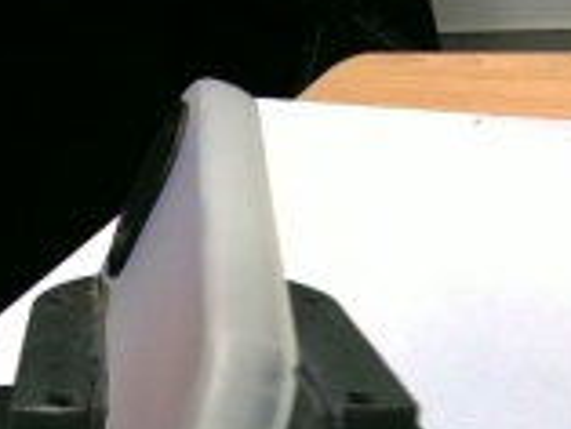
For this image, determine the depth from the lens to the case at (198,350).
8.1 centimetres
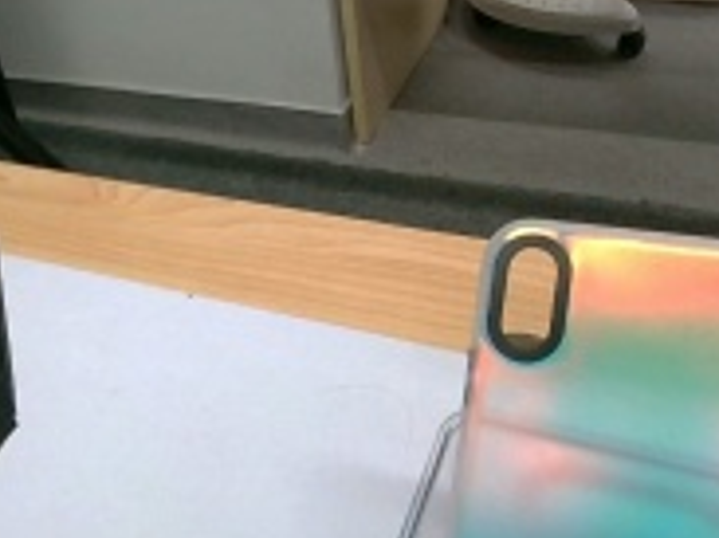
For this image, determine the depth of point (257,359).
35.7 centimetres
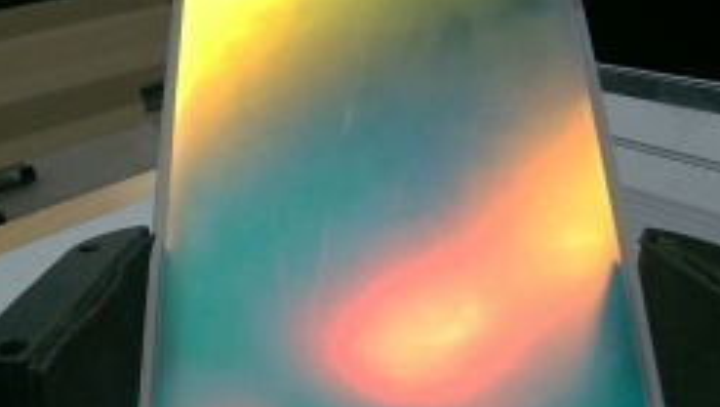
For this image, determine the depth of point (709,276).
8.4 centimetres
